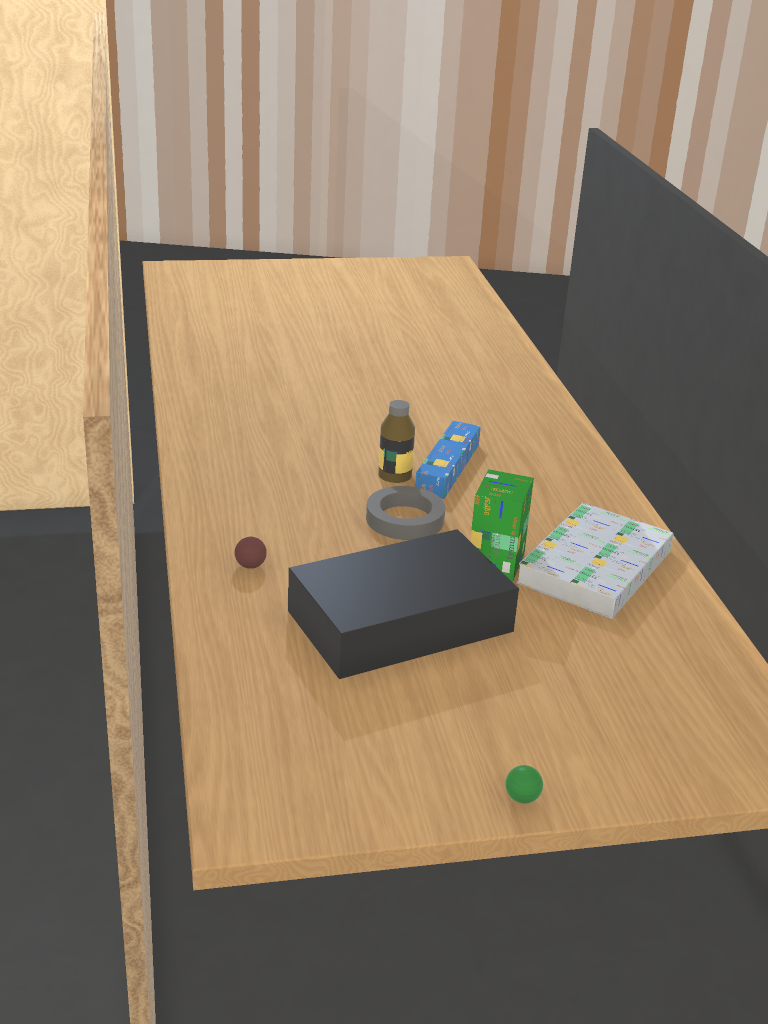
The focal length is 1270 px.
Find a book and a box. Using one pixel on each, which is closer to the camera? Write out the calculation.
Book: at (595, 559), depth: about 170.5 cm
Box: at (400, 602), depth: about 153.0 cm
Compare the depths: 153.0 < 170.5
Closer: box
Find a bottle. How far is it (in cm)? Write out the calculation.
Pixel: (396, 444)
Edges: (394, 482), (399, 400)
Apparent size = sqrt((399 - 394)^2 + (482 - 400)^2) = 82 px
Actual size: about 12.6 cm
Distance = focal length * actual size / apparent size = 1270 * 12.6 / 82 = 195.1 cm
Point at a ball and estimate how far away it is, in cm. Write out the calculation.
Pixel: (250, 552)
Edges: (235, 553), (266, 553)
Apparent size = 266 - 235 = 31 px
Actual size: about 4.1 cm
Distance = focal length * actual size / apparent size = 1270 * 4.1 / 31 = 168.0 cm
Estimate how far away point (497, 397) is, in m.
2.208
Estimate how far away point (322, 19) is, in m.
4.398
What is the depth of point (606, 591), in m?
1.639
